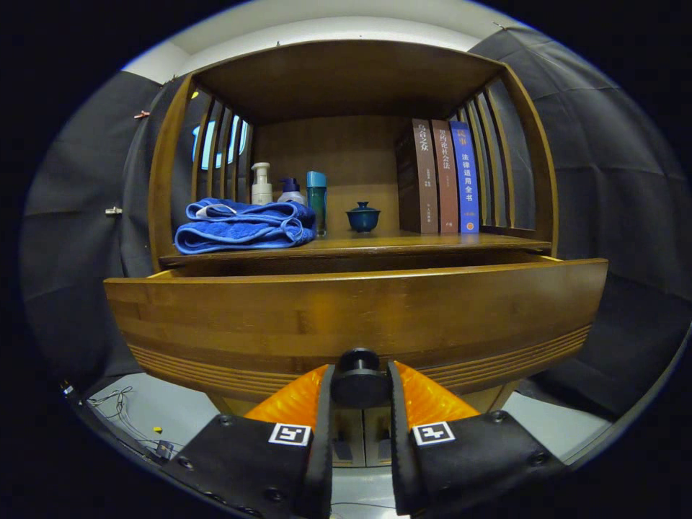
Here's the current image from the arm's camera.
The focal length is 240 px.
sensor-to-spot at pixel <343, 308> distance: 13.9 centimetres
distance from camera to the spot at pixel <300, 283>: 13.7 centimetres
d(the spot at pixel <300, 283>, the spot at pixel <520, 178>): 92.0 centimetres
